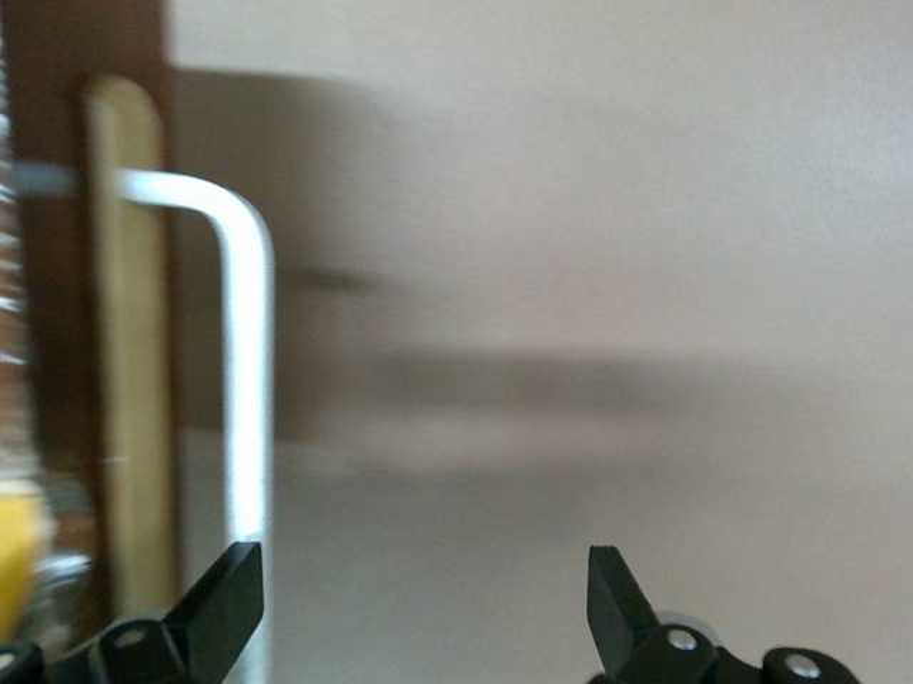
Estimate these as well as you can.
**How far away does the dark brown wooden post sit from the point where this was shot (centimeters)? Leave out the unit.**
15.9

